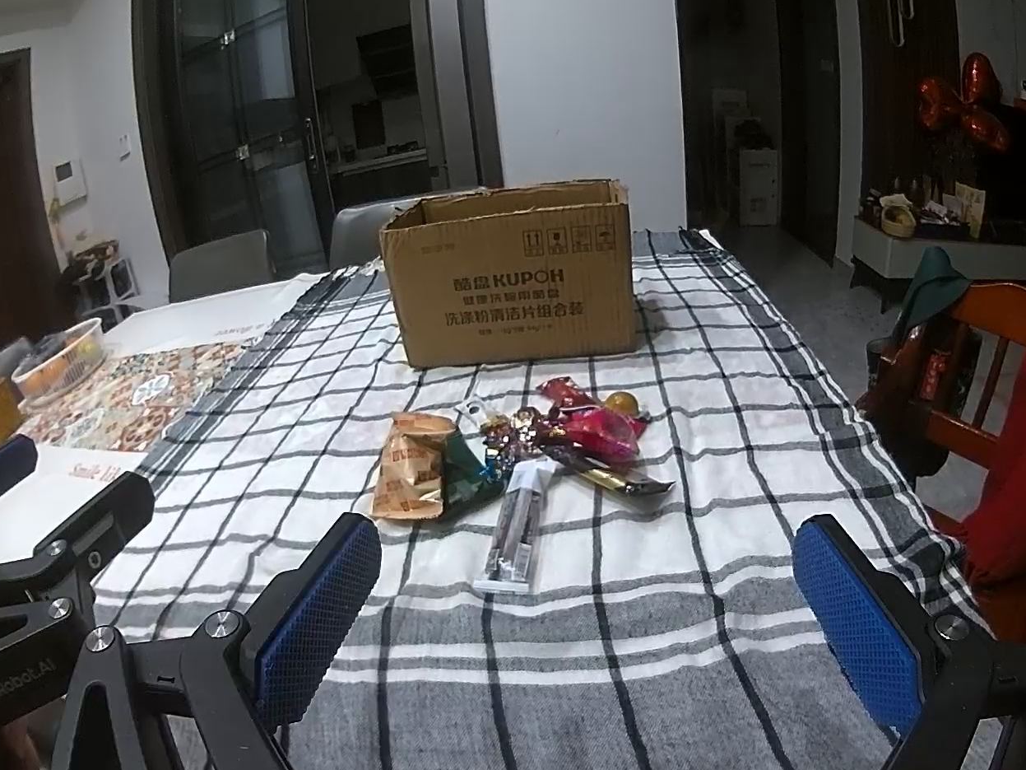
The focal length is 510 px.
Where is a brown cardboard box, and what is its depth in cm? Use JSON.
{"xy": [510, 286], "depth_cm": 45.7}
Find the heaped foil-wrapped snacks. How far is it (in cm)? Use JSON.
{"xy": [522, 450], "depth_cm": 36.4}
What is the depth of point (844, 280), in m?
2.544
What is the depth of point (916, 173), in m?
2.119
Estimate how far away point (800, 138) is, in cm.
293.2
